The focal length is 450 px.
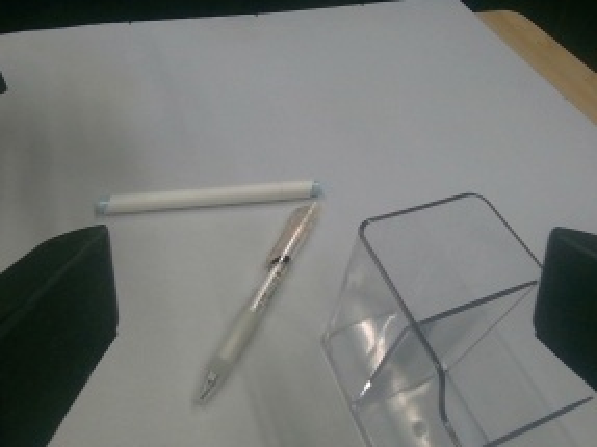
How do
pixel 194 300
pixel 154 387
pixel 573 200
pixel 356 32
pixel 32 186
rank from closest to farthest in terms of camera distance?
pixel 154 387
pixel 194 300
pixel 32 186
pixel 573 200
pixel 356 32

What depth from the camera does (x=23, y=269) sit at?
0.068 metres

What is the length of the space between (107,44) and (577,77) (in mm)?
481

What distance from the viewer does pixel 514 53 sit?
479 millimetres

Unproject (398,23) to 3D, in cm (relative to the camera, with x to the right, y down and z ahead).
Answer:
(10.7, -21.6, 48.8)

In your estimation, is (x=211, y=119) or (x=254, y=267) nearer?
(x=254, y=267)

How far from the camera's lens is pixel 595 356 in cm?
8.0

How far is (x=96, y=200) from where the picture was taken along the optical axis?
11.41 inches

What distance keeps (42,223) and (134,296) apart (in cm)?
8.3

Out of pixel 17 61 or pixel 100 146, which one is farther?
pixel 17 61

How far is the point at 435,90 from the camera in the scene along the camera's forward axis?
42.0 centimetres

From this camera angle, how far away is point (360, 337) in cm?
20.1

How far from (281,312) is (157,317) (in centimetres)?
7.1

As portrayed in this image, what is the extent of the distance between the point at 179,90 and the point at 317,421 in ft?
0.920

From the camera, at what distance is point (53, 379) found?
0.067 meters

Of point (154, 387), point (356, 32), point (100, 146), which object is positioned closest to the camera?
point (154, 387)

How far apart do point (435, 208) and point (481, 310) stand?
4.3cm

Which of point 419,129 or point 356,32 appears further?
point 356,32

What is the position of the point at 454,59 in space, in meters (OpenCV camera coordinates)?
(0.156, -0.165, 0.458)

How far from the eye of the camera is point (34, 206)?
286 mm

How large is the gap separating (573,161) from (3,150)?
44.2 cm

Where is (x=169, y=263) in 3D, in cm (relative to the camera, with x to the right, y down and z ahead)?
(-7.9, 2.4, 27.3)

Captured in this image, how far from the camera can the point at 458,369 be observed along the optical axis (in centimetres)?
25.6
